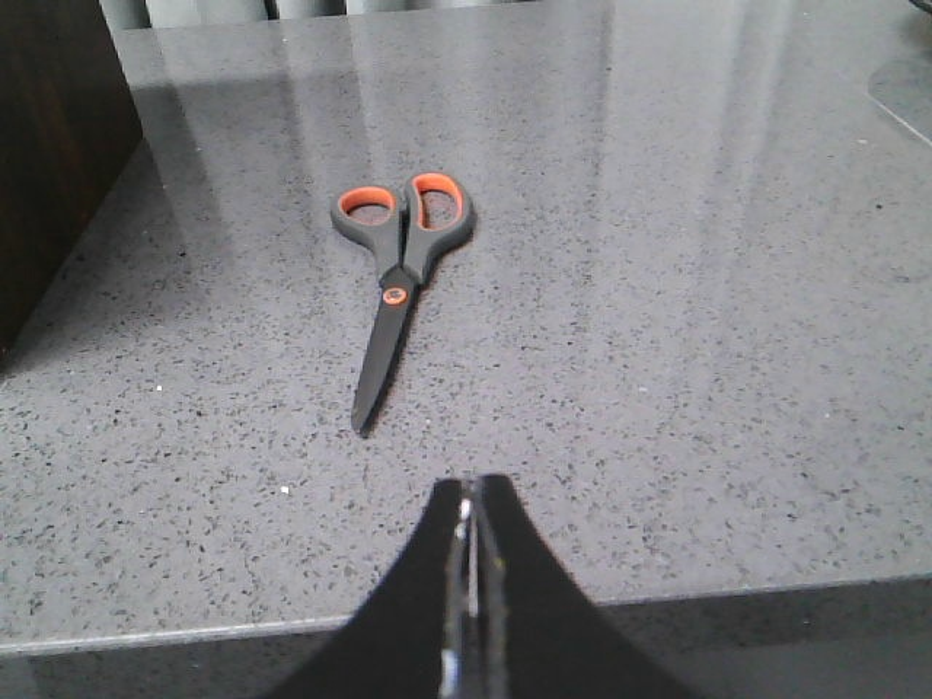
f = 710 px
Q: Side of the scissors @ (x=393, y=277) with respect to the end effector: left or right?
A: left
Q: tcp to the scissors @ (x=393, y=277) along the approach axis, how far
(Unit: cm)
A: 23.7 centimeters or so.
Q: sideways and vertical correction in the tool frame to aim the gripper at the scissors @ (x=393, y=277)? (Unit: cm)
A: You'd move 3.5 centimeters left and 2.5 centimeters down.
